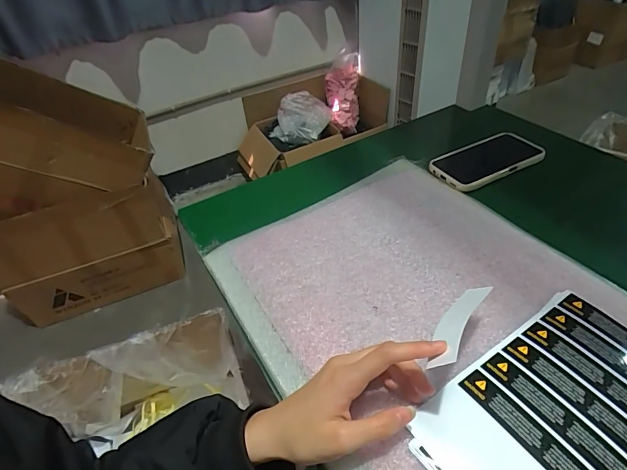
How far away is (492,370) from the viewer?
328mm

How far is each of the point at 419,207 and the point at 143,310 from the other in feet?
4.31

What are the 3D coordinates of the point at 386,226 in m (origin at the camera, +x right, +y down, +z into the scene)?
(0.090, -0.011, 0.472)

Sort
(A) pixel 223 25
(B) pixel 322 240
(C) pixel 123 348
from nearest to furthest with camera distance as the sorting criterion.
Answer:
1. (B) pixel 322 240
2. (C) pixel 123 348
3. (A) pixel 223 25

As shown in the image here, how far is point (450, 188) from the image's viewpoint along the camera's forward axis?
0.54 metres

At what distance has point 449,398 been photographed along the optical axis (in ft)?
1.03

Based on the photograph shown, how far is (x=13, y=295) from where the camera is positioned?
4.239 ft

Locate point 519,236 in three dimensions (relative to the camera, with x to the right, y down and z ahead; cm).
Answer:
(24.0, 0.1, 44.0)

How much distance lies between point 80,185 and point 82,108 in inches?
13.41

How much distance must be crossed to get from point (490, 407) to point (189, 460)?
233 mm

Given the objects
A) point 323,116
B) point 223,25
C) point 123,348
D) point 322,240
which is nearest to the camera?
point 322,240

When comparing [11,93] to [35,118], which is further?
[11,93]

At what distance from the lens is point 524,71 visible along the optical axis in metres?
2.28

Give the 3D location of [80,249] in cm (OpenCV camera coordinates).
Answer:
(-74.9, 4.5, 127.4)

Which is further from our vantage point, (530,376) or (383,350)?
(530,376)

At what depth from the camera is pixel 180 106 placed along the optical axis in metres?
1.68

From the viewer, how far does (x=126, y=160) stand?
1.22 meters

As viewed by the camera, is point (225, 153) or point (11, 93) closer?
point (11, 93)

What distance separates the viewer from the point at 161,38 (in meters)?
1.47

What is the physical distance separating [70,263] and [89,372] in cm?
58.1

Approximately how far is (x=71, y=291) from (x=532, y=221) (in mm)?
1401

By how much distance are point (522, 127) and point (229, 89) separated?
4.643 feet

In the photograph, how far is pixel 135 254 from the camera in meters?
1.35
